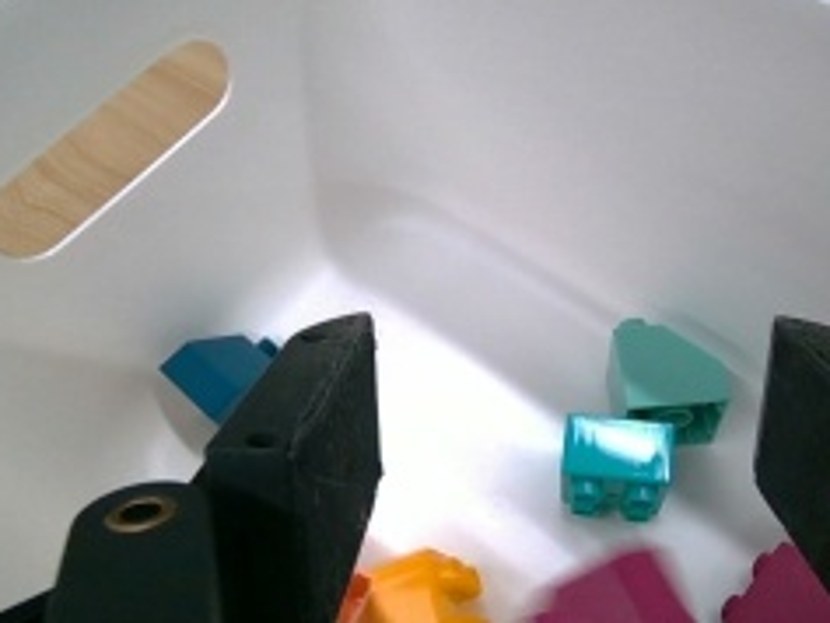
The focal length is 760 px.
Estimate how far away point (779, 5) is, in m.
0.15
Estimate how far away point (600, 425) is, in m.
0.22
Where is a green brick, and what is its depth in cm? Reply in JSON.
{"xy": [667, 383], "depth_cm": 22.8}
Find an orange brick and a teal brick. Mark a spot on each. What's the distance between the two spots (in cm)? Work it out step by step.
Orange brick: at (436, 614), depth ≈ 20.7 cm
Teal brick: at (614, 463), depth ≈ 22.0 cm
Offset in the image plane ≈ 6.4 cm
Depth offset = 22.0 − 20.7 = 1.3 cm
Distance = √(offset in the image plane² + depth offset²) = √(6.4² + 1.3²) = 6.5 cm
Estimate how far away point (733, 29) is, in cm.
15.8
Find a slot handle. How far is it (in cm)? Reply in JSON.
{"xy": [103, 148], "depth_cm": 35.6}
